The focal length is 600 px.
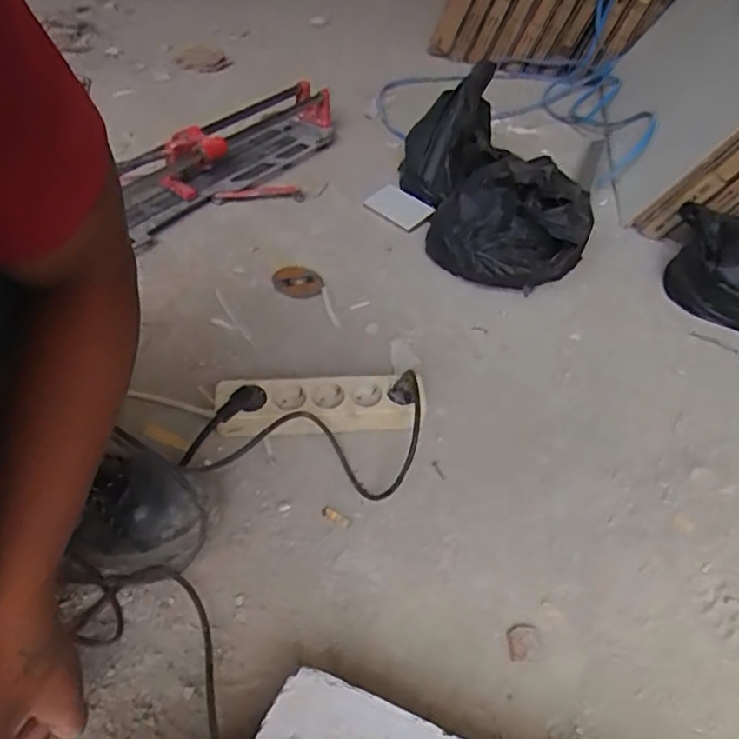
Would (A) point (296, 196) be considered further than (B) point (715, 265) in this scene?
Yes

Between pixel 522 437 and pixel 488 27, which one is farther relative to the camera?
pixel 488 27

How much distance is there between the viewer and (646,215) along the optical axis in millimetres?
1041

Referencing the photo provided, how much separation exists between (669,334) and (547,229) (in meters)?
0.239

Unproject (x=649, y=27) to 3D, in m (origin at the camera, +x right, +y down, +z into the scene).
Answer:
(0.668, -0.815, 1.432)

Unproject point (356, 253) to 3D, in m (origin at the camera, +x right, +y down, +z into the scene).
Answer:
(-0.021, -0.194, 1.004)

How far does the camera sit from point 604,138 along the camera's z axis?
133.9 centimetres

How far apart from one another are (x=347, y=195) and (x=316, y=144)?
192 millimetres

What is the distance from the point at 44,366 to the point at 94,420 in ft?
0.141

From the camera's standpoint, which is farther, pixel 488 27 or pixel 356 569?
pixel 488 27

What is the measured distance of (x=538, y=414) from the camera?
0.739m

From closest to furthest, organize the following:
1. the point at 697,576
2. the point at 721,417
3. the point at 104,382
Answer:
the point at 104,382 → the point at 697,576 → the point at 721,417

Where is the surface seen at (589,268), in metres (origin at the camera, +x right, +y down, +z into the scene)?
(0.385, -0.177, 1.049)

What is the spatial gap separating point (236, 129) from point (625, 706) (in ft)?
3.640

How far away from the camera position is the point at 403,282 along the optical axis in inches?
38.16

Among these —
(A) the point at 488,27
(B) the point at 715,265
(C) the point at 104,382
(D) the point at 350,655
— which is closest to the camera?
(C) the point at 104,382

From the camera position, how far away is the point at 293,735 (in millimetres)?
408

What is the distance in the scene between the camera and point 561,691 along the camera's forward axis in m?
0.542

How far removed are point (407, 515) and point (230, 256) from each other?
0.505 metres

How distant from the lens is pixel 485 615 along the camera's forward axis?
22.83 inches

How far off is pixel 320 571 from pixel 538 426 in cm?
31.2

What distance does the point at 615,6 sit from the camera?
4.884 ft

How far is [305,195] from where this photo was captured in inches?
42.59
